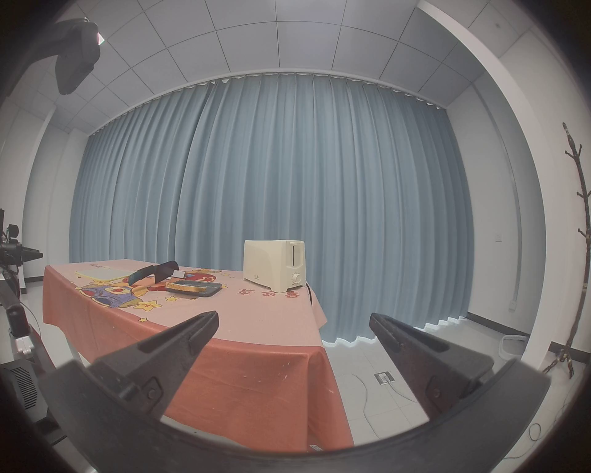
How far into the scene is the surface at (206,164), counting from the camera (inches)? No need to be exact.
50 inches
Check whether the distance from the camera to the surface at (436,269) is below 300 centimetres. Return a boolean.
true
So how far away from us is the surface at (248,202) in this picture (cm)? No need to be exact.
130 centimetres
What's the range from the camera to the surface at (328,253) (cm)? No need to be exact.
130 centimetres
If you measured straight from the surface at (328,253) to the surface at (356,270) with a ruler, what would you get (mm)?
285 millimetres
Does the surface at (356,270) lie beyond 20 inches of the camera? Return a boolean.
true
